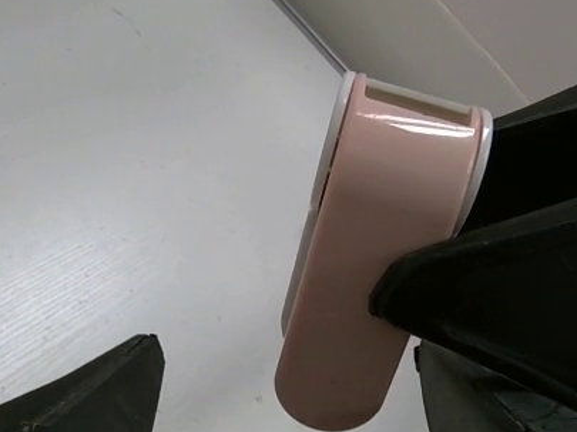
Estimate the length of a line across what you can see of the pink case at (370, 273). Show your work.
Actual size: about 6.4 cm
Edges: (326, 430), (422, 94)
Size in pixels = sqrt((422 - 326)^2 + (430 - 94)^2) = 349 px
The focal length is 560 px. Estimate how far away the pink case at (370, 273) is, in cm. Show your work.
Distance = focal length * actual size / size in pixels = 560 * 6.4 / 349 = 10.3 cm
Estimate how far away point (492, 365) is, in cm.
9.7
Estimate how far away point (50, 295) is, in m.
0.442
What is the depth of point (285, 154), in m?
0.671
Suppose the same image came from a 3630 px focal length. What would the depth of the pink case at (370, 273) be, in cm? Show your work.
Distance = focal length * actual size / size in pixels = 3630 * 6.4 / 349 = 66.6 cm
